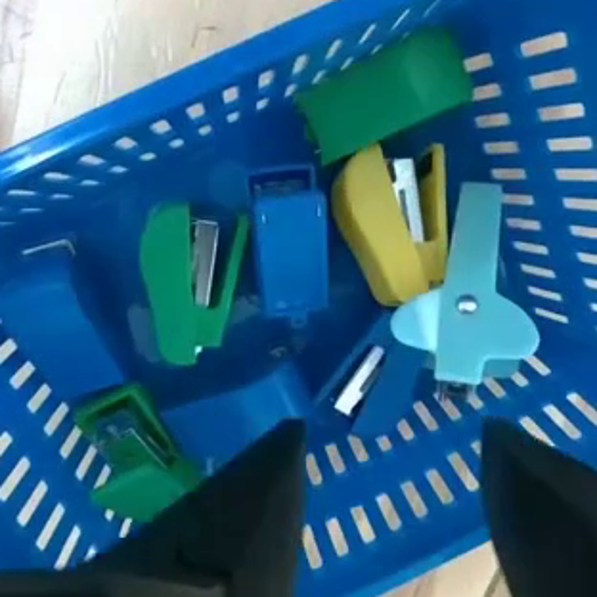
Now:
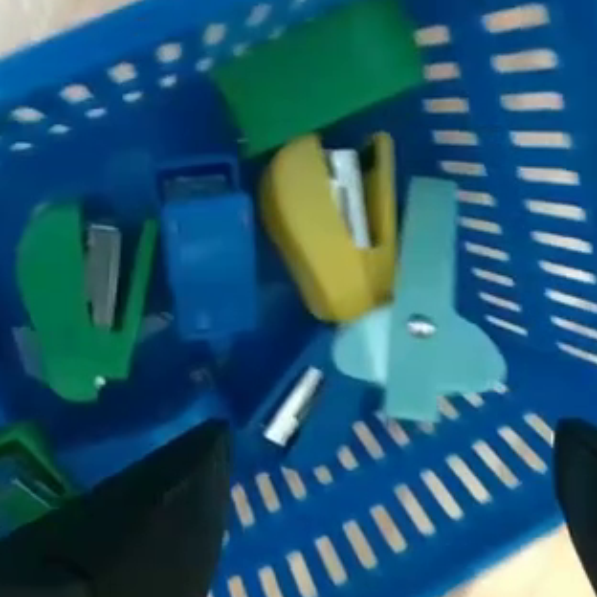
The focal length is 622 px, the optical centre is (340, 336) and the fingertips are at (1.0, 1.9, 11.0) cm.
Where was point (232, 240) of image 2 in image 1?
[309, 232]
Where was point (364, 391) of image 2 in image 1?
[420, 369]
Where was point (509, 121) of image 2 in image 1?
[544, 130]
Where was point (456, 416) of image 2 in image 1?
[503, 394]
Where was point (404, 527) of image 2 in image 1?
[454, 486]
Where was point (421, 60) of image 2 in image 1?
[471, 83]
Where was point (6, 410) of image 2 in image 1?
[125, 372]
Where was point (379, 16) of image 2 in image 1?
[432, 47]
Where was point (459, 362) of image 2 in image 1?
[500, 334]
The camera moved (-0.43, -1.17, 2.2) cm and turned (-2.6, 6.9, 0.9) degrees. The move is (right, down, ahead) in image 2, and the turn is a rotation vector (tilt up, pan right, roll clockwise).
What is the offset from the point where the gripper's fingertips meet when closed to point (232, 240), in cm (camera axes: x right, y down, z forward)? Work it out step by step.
In image 1: (309, 232)
Lens distortion: small
With the camera's turn undone = (309, 232) rotated by (2.6, -6.9, -0.9) degrees = (231, 202)
Shift in y = 202 - 240 = -38 px
Pixels from centre = 202 - 336 = -134 px
Depth = (focal length * move down - pixels from centre * move ahead) / shift = (622 * (-1.17) - (-134) * 2.2) / (-38) = (-727.74 - (-294.8)) / (-38) = -432.94 / (-38) = 11.4 cm
Right of the camera = (x - centre x) * depth / focal length = (232 - 340) * 11.4 / 622 = -2.0 cm
Down from the camera = (y - centre y) * depth / focal length = (240 - 336) * 11.4 / 622 = -1.8 cm
From the fingertips = (right, down, depth) - fingertips = (-2.0, -1.8, 11.4) - (1.0, 1.9, 11.0) = (-3.0, -3.7, 0.4) cm
Would closing now pinch that exact spot? no
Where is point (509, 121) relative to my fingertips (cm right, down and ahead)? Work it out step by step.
In image 1: (544, 130)
Lens distortion: small
With the camera's turn undone = (544, 130) rotated by (2.6, -6.9, -0.9) degrees = (463, 103)
Shift in x = 463 - 509 = -46 px
Pixels from centre = 463 - 340 = 123 px
Depth = (focal length * move right - pixels from centre * move ahead) / shift = (622 * (-0.43) - 123 * 2.2) / (-46) = (-267.46 - 270.6) / (-46) = -538.06 / (-46) = 11.7 cm
Right of the camera = (x - centre x) * depth / focal length = (509 - 340) * 11.7 / 622 = 3.2 cm
Down from the camera = (y - centre y) * depth / focal length = (121 - 336) * 11.7 / 622 = -4.0 cm
From the fingertips = (right, down, depth) - fingertips = (3.2, -4.0, 11.7) - (1.0, 1.9, 11.0) = (2.2, -5.9, 0.7) cm
Would closing now pinch that exact spot? no
